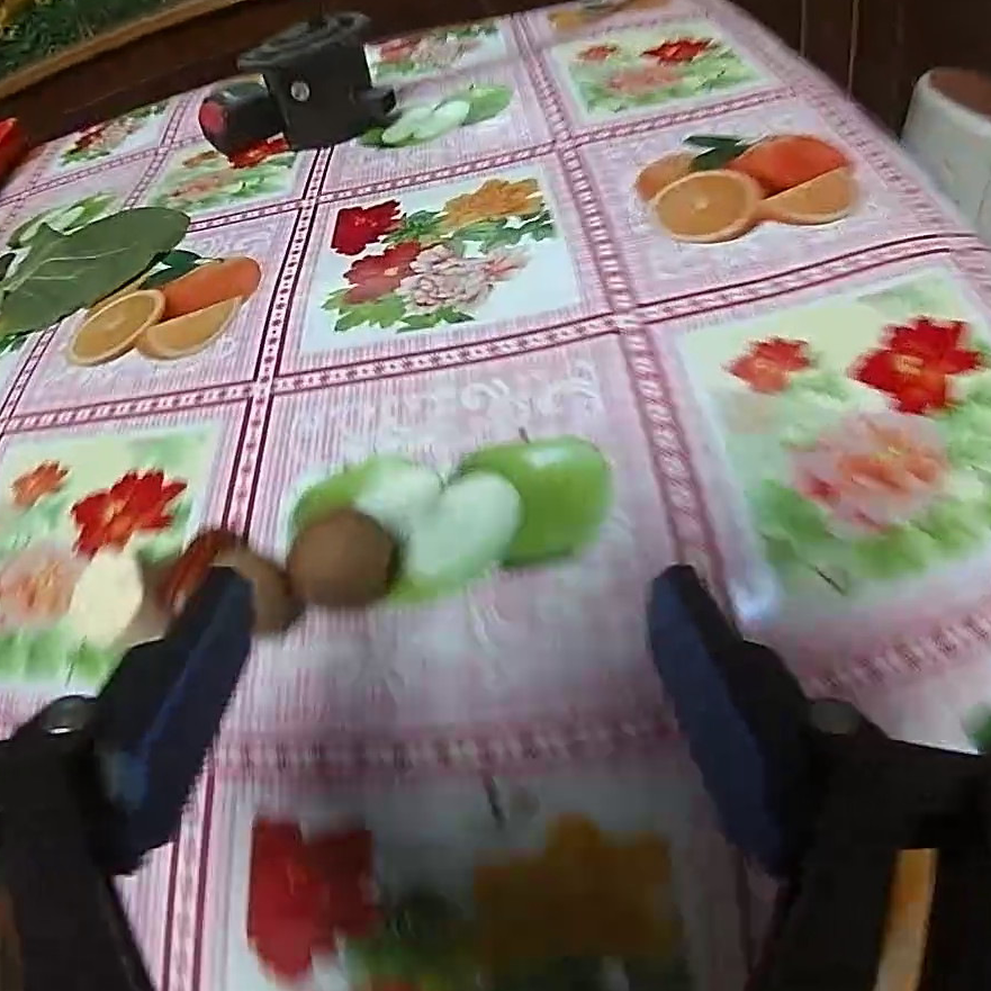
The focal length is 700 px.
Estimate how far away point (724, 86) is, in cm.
29.1
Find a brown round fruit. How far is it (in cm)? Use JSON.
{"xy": [340, 561], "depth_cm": 15.1}
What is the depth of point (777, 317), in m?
0.191
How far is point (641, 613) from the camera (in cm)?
14.6
